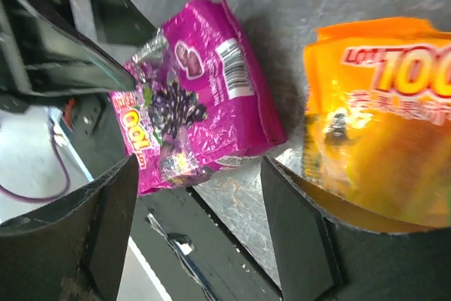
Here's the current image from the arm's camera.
- If the goal is alignment with the orange bag at pixel (378, 146), is the correct sideways move for the gripper right or left?
- Right.
- Straight-line from the fingertips, is the purple candy bag at pixel (198, 117) at most 20 centimetres away? (yes/no)
- Yes.
- Which is it for the orange bag at pixel (378, 146) to reach the purple candy bag at pixel (198, 117): farther from the camera, or closer to it?
- Farther.
